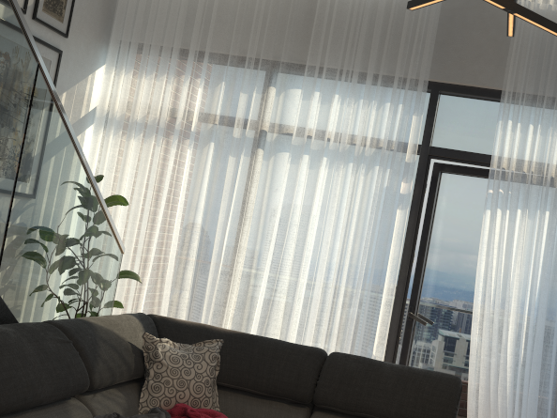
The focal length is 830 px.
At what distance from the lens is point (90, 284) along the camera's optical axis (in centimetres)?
403

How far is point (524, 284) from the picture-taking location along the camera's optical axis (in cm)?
509

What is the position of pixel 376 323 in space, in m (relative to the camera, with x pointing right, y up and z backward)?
(0.65, -0.76, -5.50)

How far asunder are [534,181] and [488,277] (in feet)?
2.22

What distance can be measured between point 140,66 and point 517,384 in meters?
3.33

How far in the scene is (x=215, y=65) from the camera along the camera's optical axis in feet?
19.0

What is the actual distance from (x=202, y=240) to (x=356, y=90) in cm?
146

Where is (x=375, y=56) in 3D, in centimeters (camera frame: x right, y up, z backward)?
(65, 101, -554)

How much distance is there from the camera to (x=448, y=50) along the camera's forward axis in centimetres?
558

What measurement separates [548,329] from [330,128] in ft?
6.43

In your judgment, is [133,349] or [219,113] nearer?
[133,349]

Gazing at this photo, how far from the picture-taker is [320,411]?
3.79 m

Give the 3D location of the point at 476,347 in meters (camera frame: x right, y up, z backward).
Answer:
(1.23, -0.86, -5.09)

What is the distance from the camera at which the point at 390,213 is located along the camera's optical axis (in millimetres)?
5427

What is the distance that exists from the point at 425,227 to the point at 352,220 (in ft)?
1.84

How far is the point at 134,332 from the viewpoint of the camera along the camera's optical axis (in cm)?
383

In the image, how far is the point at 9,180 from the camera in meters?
3.28

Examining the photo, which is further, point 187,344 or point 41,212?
point 187,344

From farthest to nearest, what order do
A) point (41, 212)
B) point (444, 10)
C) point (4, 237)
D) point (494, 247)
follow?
1. point (444, 10)
2. point (494, 247)
3. point (41, 212)
4. point (4, 237)

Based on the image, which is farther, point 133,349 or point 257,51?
point 257,51

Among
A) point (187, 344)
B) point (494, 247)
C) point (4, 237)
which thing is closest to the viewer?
point (4, 237)

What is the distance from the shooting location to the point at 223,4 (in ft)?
19.0

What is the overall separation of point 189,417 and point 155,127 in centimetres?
285
